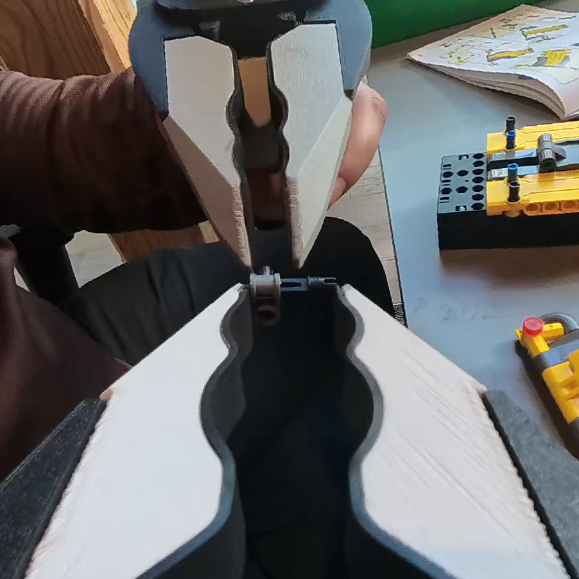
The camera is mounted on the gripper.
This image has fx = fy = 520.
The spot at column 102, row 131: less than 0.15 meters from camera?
No.
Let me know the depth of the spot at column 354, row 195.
1.413 meters.
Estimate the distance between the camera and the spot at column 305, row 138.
0.172 meters.
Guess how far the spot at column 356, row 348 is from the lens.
0.106 meters.
